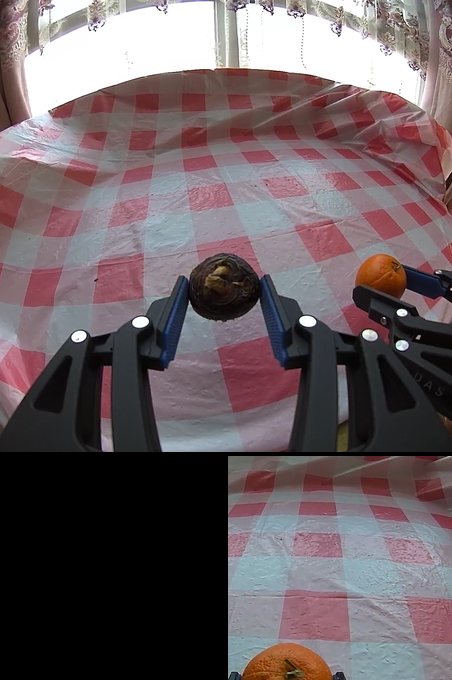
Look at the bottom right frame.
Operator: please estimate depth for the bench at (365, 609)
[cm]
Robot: The bench at (365, 609) sits about 21.4 cm away.
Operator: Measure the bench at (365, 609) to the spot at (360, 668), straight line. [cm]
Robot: That's roughly 5.9 cm.
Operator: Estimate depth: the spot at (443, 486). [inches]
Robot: I'd estimate 17.6 in.
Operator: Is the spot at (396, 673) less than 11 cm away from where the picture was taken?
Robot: No.
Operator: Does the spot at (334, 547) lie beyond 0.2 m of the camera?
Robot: Yes.
